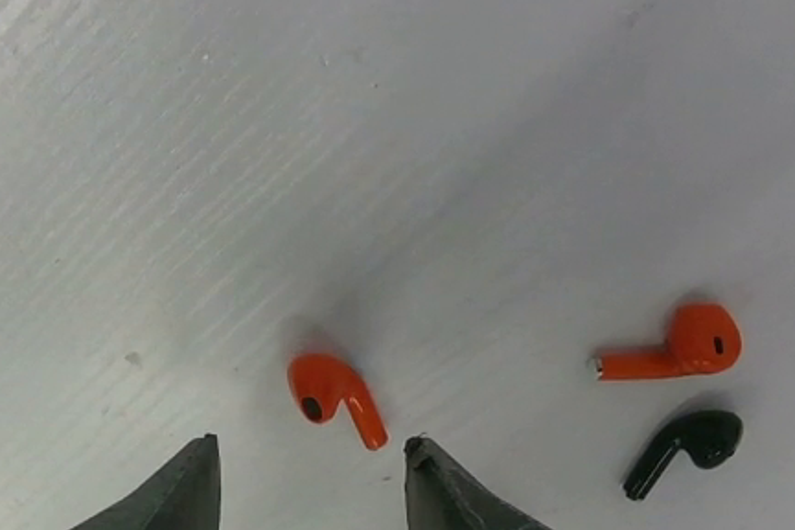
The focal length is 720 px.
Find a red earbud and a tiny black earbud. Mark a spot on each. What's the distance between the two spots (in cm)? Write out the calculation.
Red earbud: at (324, 381), depth ~ 15.9 cm
Tiny black earbud: at (709, 437), depth ~ 17.2 cm
Offset in the image plane ~ 9.4 cm
Depth offset = 17.2 - 15.9 = 1.3 cm
Distance = sqrt(offset in the image plane**2 + depth offset**2) = sqrt(9.4**2 + 1.3**2) = 9.5 cm
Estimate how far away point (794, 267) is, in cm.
16.2
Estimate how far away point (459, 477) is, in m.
0.119
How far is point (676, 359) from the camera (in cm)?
16.5
